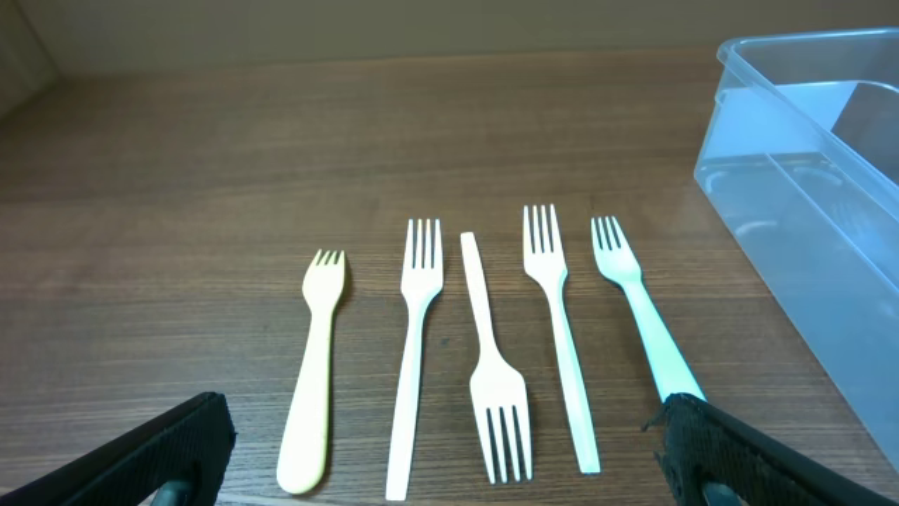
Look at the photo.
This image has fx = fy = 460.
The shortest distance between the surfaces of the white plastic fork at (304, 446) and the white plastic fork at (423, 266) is 3.0 cm.
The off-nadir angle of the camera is 45 deg.
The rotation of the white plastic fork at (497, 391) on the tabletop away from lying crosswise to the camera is 84 deg.
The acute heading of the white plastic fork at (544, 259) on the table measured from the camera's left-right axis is 87 deg.
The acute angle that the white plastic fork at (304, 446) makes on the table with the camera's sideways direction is 86 deg.
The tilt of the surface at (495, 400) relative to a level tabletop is 15 deg.
